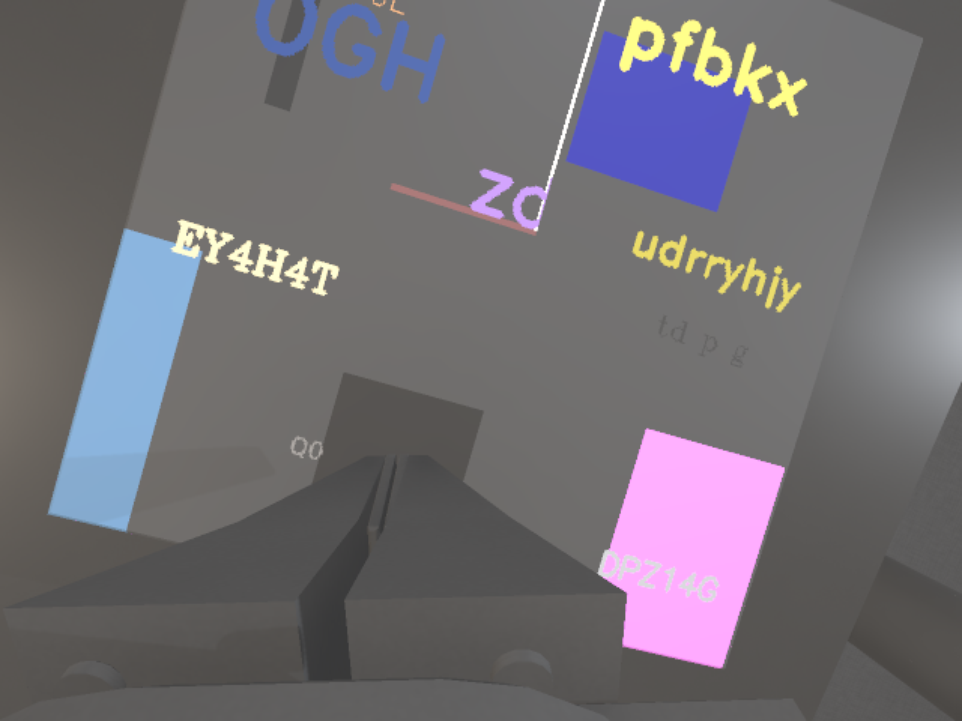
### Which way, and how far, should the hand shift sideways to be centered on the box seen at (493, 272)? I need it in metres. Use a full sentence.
Relative to the jaws, the side-to-side position of the box seen at (493, 272) is 0.019 m right.

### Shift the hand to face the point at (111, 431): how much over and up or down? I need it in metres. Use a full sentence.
Relative to where the gripper currently aims, the point at (111, 431) lies 0.058 m left and 0.004 m up.

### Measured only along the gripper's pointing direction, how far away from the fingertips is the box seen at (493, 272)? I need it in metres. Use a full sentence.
The approach-axis offset between the TCP and the box seen at (493, 272) is 0.023 m.

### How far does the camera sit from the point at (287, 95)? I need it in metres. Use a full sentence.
The point at (287, 95) lies at roughly 0.117 m from the camera.

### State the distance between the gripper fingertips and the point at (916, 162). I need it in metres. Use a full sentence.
The separation between the fingertips and the point at (916, 162) measures 0.217 m.

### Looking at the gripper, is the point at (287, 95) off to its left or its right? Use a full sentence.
From the hand's current position, the point at (287, 95) is to the left.

